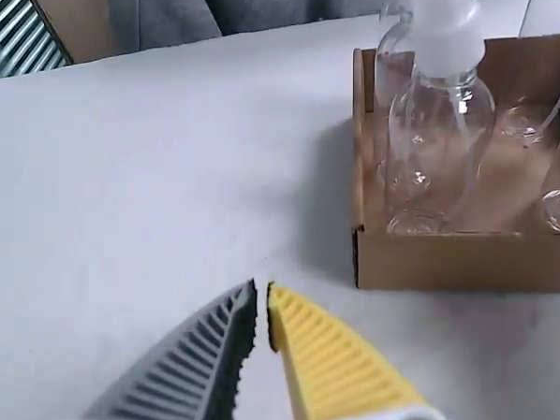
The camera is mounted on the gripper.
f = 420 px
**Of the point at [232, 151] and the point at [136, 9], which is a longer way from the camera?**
Probably the point at [136, 9].

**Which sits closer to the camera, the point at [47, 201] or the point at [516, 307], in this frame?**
The point at [516, 307] is closest.

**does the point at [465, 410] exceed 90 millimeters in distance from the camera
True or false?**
True

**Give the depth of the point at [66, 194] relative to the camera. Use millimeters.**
278 millimeters.

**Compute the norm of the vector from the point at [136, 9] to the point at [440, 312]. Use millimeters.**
Straight line: 400 millimeters.

